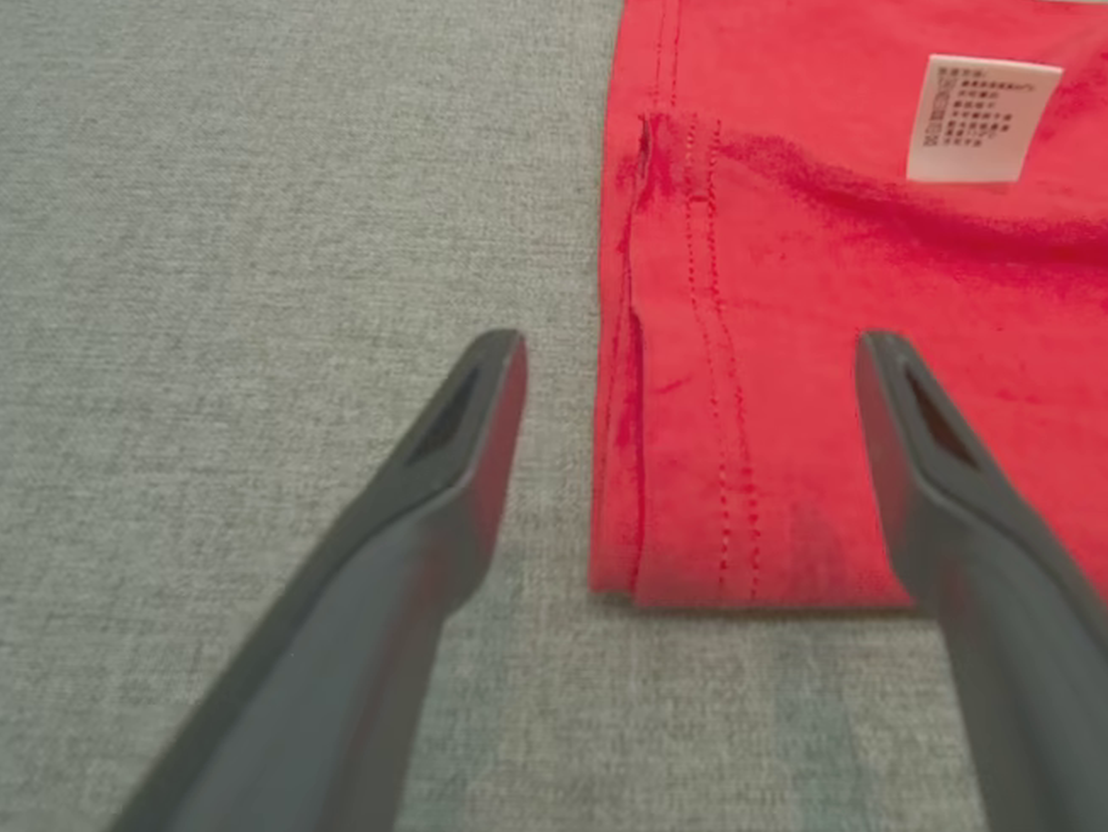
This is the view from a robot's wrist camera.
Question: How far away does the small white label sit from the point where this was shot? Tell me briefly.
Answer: Around 17.6 cm.

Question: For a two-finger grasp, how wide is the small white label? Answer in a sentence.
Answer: That'd be about 2.6 cm.

